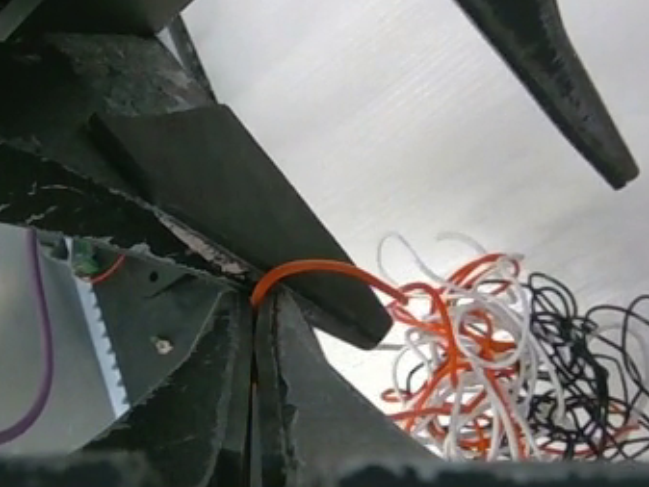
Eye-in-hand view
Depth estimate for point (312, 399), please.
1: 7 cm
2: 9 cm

2

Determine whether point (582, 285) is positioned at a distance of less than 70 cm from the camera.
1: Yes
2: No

1

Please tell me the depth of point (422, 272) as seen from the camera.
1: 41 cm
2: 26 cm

1

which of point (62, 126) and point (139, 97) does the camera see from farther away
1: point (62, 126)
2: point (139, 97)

2

